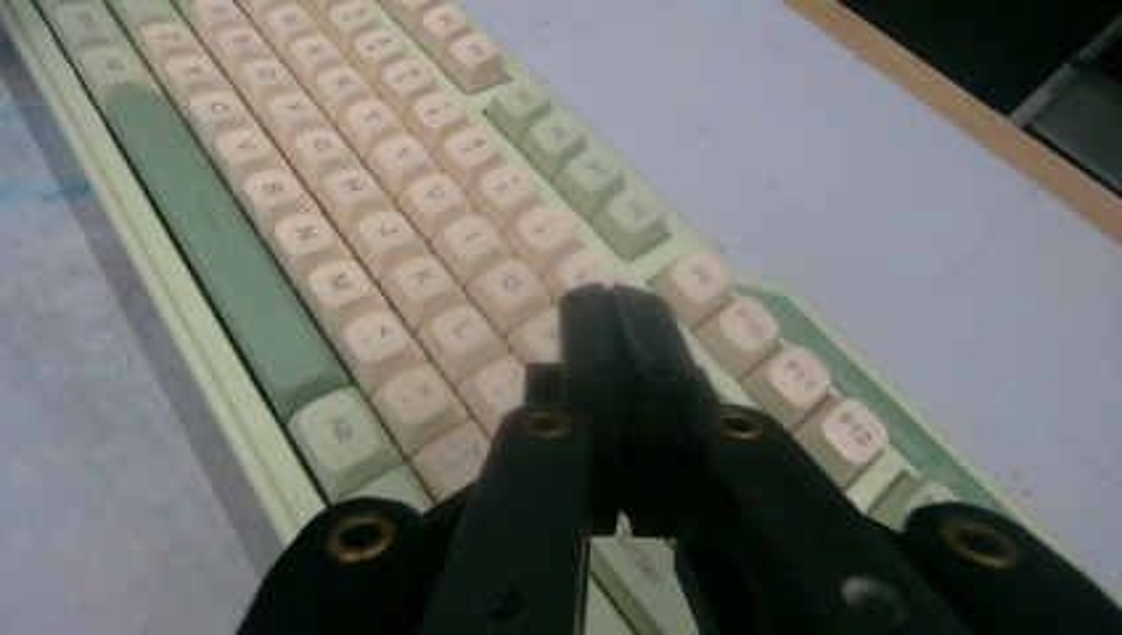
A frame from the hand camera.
For my lab report, what is the width of the green space bar in millimeters?
17 millimeters
As seen in the photo, which lies farther from the camera: the keyboard or the green space bar?
the keyboard
